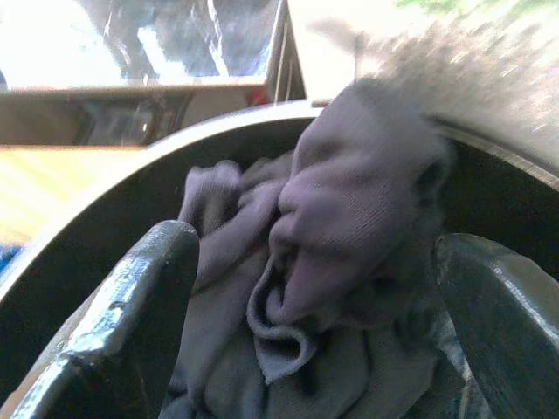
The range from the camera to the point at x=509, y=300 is sixty-nine millimetres.
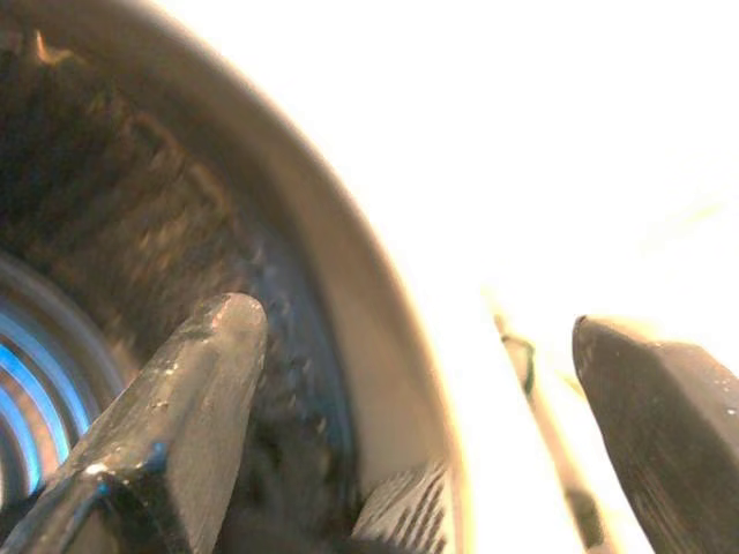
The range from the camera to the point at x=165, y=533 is fifty-eight millimetres.
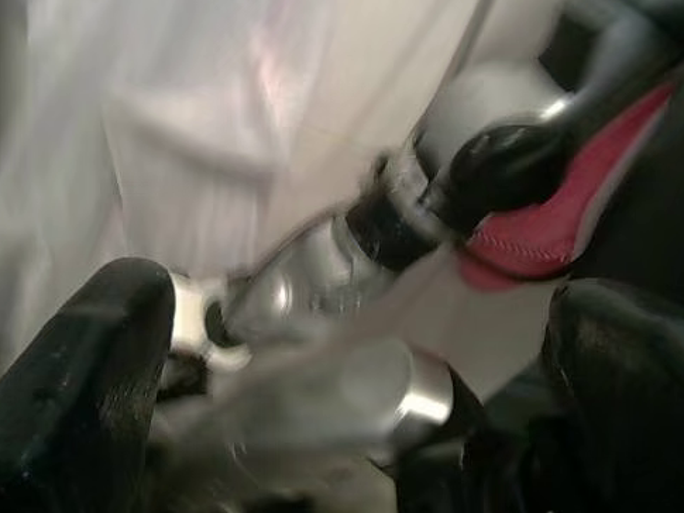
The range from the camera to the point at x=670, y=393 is seventy-four millimetres.
